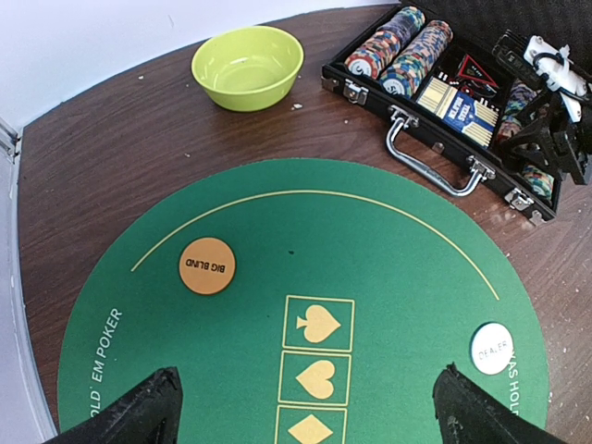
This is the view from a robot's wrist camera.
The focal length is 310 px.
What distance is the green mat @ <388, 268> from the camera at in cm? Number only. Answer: 26.0
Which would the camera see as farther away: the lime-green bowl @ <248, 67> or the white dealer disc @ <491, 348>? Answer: lime-green bowl
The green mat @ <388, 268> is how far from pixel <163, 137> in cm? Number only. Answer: 26.3
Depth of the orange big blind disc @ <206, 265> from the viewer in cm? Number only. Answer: 25.2
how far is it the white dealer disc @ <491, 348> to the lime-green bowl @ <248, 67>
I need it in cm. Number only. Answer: 38.6
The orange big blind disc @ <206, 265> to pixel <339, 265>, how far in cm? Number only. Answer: 11.2
